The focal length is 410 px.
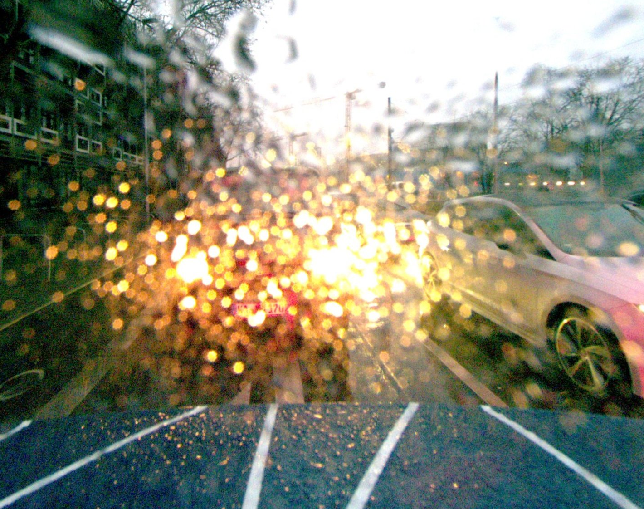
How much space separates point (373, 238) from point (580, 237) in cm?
579

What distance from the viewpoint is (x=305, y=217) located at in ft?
17.4

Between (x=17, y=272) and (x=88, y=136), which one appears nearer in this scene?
(x=17, y=272)

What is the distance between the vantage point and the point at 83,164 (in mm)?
29556

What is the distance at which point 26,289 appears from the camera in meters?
7.00

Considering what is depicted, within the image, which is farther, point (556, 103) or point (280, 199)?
point (556, 103)

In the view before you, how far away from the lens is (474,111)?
71.2 metres

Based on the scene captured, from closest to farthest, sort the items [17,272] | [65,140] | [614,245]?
[614,245] → [17,272] → [65,140]

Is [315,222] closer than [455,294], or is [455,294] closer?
[455,294]

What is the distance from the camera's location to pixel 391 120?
37420 mm

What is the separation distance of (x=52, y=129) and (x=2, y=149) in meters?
9.69

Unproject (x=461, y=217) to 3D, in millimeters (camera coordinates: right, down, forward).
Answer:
(1663, -480, 5259)

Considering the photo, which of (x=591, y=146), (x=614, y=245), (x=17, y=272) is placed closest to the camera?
(x=614, y=245)

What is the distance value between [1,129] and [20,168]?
3940mm

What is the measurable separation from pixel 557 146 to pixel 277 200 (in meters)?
62.7

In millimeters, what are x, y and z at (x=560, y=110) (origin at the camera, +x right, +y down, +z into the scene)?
(31901, -19778, 57810)

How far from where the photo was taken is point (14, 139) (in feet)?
61.8

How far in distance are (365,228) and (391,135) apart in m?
29.7

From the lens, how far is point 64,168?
91.6 feet

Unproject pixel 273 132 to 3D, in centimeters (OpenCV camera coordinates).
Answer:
(-748, -1829, 5940)

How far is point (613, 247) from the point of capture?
4868mm

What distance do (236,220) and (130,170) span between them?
37856 mm

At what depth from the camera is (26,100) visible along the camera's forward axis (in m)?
21.7
